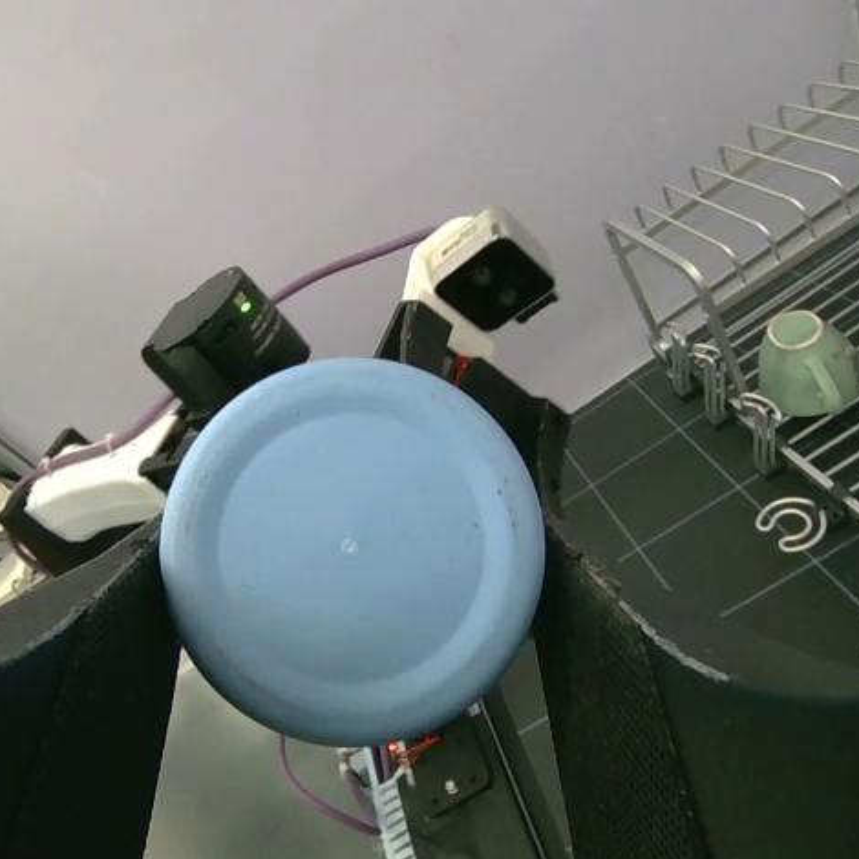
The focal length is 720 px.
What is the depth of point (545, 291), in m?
0.32
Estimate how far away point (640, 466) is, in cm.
74.9
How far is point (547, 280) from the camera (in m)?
0.32
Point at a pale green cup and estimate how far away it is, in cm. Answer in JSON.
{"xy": [814, 373], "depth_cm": 58.9}
